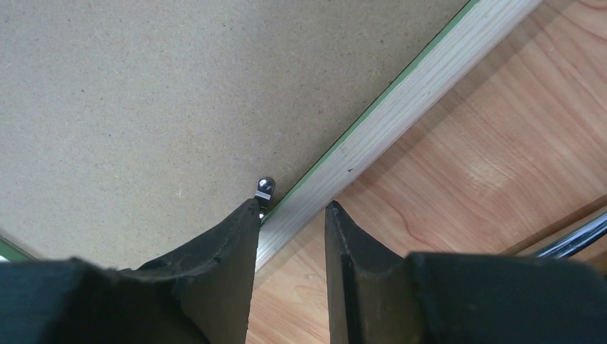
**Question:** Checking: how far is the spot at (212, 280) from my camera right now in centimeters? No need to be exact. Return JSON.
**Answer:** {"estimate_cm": 7}

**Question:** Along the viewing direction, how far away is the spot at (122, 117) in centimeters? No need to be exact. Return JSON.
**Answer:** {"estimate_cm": 15}

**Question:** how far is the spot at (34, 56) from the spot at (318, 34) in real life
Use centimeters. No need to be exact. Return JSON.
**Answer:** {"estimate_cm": 14}

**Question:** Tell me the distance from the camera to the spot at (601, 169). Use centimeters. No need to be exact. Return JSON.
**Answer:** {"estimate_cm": 13}

